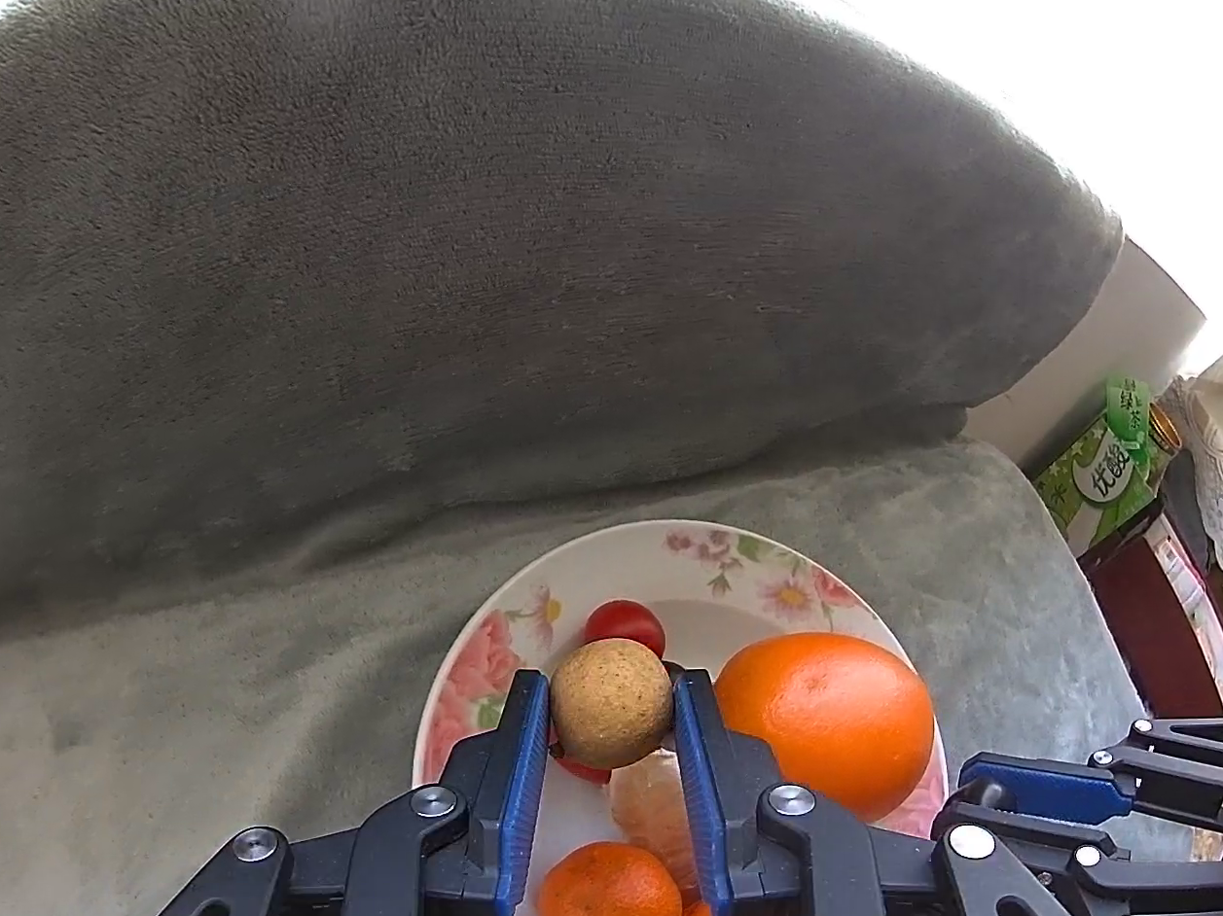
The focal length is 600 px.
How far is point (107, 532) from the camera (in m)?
0.153
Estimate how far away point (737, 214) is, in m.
0.154
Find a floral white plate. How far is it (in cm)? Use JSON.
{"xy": [723, 586], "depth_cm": 21.1}
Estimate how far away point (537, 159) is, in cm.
11.9
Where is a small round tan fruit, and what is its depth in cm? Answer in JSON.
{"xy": [610, 696], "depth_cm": 11.6}
